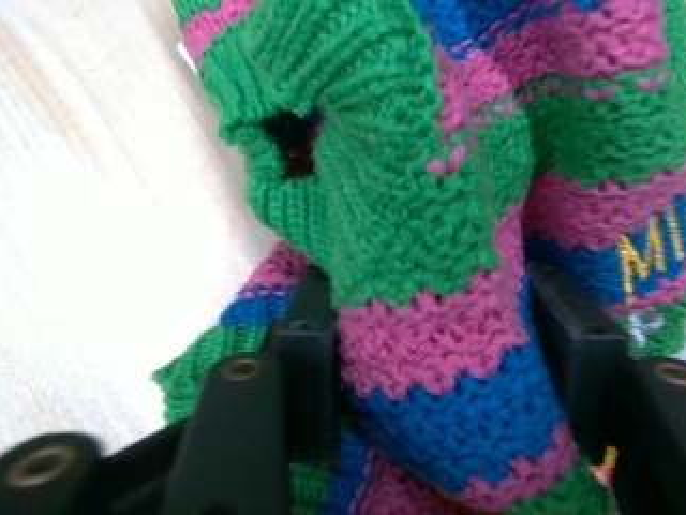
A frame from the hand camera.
(1) Which of the surface at 129,350 or the surface at 494,260 is the shorter distance from the camera?
Solution: The surface at 494,260, it seems.
(2) Please estimate how far the sock at 444,322 lies from the surface at 341,71.
Solution: I get 3.8 cm.
(3) I'd like the distance from the camera to the sock at 444,322.
Solution: Roughly 6.6 cm from the viewpoint.
(4) From the surface at 667,451, how far is the surface at 151,151?
Solution: About 12.7 cm.
